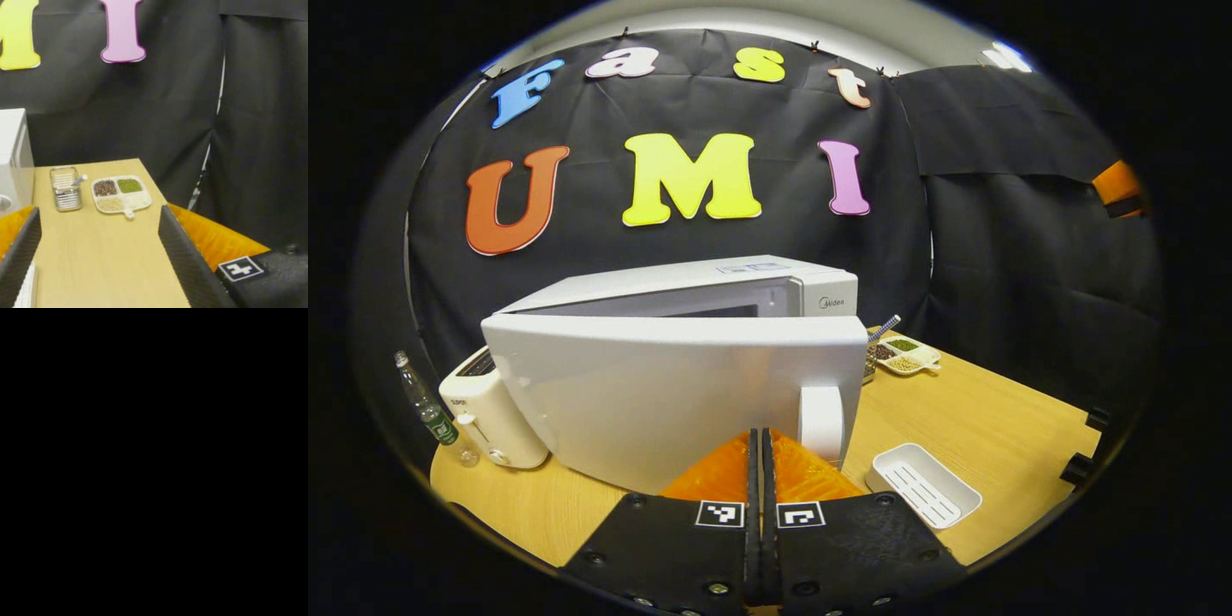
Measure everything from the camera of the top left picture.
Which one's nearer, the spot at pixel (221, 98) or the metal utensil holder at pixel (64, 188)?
the metal utensil holder at pixel (64, 188)
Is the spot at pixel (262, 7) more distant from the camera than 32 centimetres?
yes
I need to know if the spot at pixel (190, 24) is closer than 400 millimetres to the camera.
no
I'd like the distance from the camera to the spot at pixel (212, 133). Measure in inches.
around 44.4 inches
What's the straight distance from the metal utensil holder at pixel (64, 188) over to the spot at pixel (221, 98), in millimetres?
around 776 millimetres
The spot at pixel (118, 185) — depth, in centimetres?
around 71.3 centimetres
